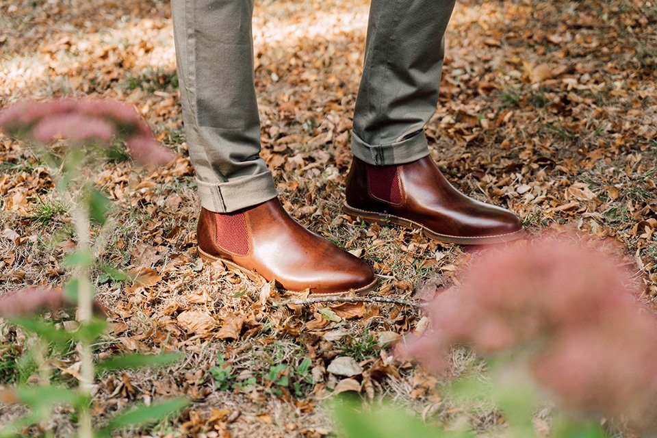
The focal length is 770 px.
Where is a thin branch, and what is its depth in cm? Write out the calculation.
Location: (350, 300)
Opposite edges: (274, 302), (426, 304)
Size in pixels = sqrt((426 - 274)^2 + (304 - 302)^2) = 152 px
Real size ≈ 21.4 cm
Depth = focal length * real size / size in pixels = 770 * 21.4 / 152 = 108.4 cm
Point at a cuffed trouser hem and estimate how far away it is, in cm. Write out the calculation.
Location: (391, 150)
Opposite edges: (352, 152), (428, 148)
Size in pixels = sqrt((428 - 352)^2 + (152 - 148)^2) = 76 px
Real size ≈ 12.1 cm
Depth = focal length * real size / size in pixels = 770 * 12.1 / 76 = 122.6 cm
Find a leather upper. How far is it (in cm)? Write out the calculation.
Location: (287, 252)
Opposite edges: (198, 220), (372, 282)
Size in pixels = sqrt((372 - 198)^2 + (282 - 220)^2) = 185 px
Real size ≈ 26.5 cm
Depth = focal length * real size / size in pixels = 770 * 26.5 / 185 = 110.3 cm
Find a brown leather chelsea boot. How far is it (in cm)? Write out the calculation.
Location: (426, 204)
Opposite edges: (348, 179), (523, 234)
Size in pixels = sqrt((523 - 348)^2 + (234 - 179)^2) = 183 px
Real size ≈ 28.9 cm
Depth = focal length * real size / size in pixels = 770 * 28.9 / 183 = 121.6 cm
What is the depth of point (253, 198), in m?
1.099
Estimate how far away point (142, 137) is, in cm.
83.6
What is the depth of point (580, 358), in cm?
57.2
